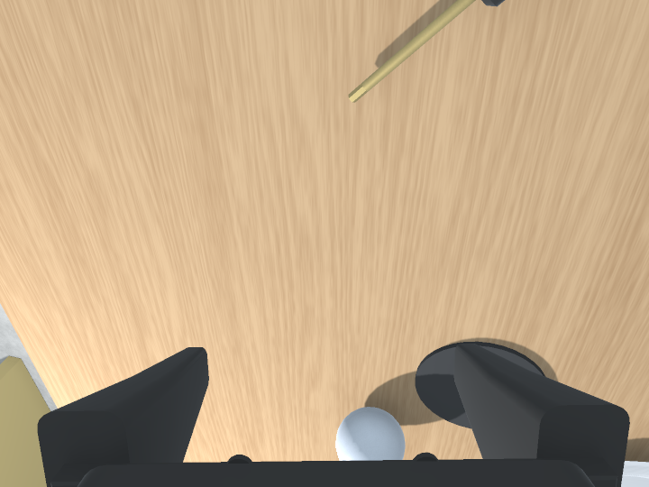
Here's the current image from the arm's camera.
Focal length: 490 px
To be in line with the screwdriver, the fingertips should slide 4.0 cm right.
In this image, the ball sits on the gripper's right.
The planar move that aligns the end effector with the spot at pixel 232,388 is 9.0 cm left and 16.4 cm down.
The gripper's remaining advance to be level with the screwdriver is 10.3 cm.
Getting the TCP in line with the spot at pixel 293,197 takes 2.3 cm left and 3.0 cm up.
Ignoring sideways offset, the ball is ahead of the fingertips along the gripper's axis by 19.2 cm.
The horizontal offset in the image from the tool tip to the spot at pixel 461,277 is 8.6 cm right.
